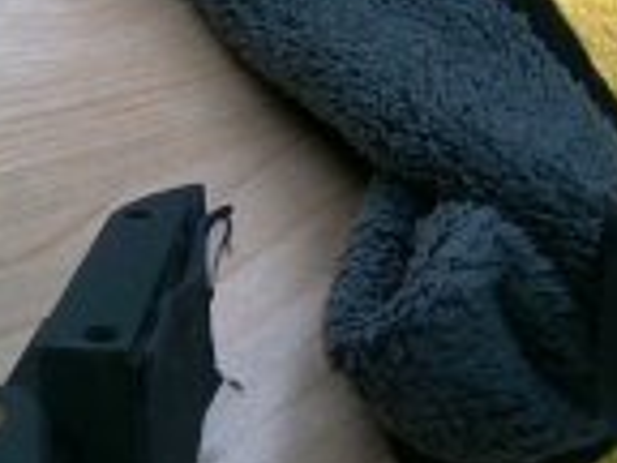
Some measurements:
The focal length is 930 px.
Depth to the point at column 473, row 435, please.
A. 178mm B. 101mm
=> B
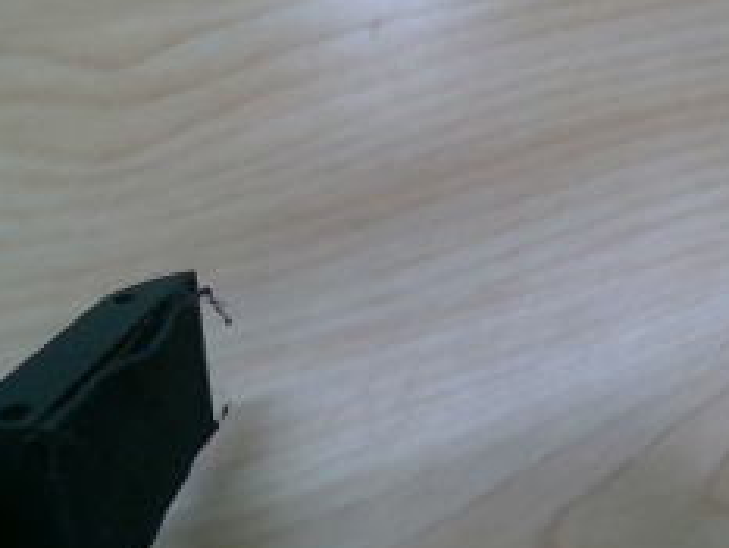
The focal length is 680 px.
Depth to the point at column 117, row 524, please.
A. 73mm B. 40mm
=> A
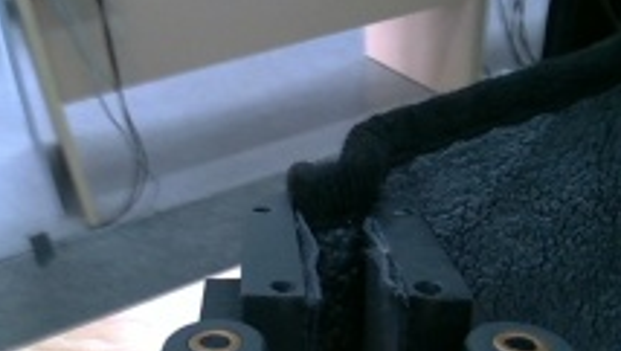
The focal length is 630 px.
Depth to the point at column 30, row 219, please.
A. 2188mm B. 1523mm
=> B
